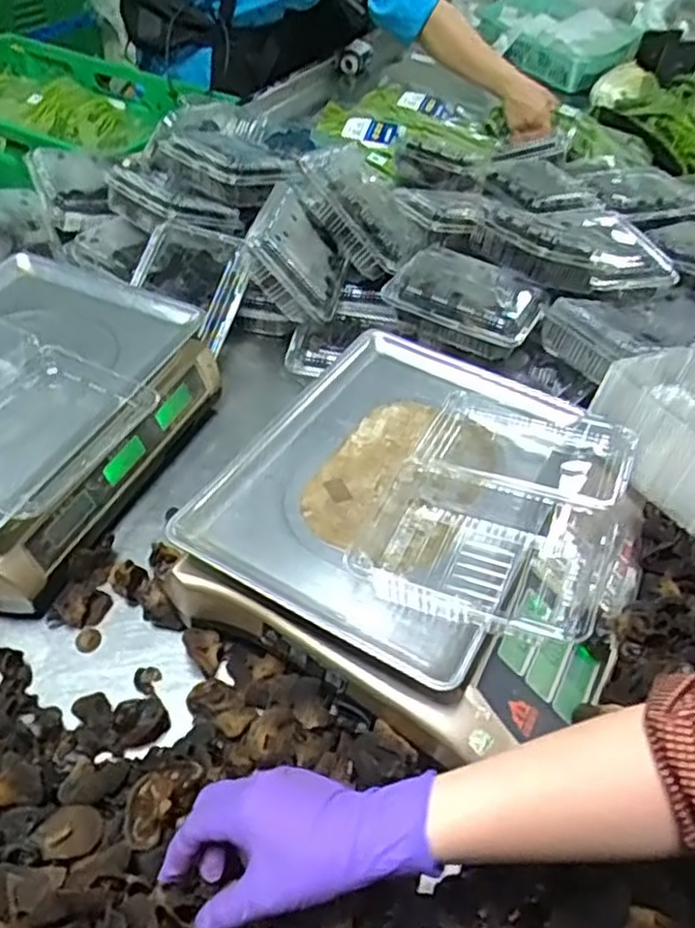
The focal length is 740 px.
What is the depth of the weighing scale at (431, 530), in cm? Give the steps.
Edges: (245, 448), (597, 692)
Actual size ≈ 37.7 cm
Size in pixels = sqrt((597 - 245)^2 + (692 - 448)^2) = 428 px
Depth = focal length * actual size / size in pixels = 740 * 37.7 / 428 = 65.2 cm
